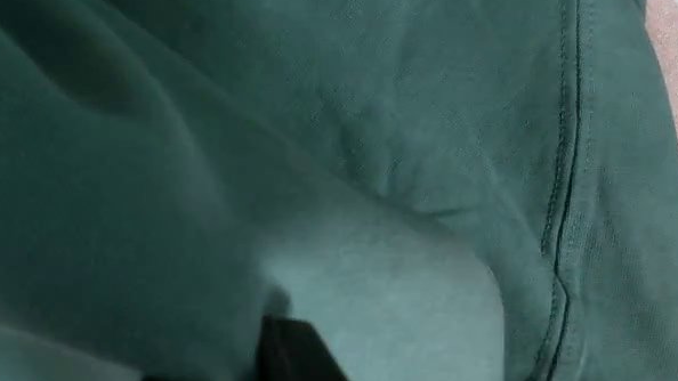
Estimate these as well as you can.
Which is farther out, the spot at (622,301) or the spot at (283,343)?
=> The spot at (622,301).
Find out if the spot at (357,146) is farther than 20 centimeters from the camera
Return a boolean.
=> True
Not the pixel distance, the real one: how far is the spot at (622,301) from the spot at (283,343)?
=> 21.3 centimeters.
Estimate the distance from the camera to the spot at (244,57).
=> 26.5 centimeters.
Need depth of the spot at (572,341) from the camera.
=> 29.9 centimeters.
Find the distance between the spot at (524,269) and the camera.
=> 29.1 centimeters.
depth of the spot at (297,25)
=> 26.9 centimeters.
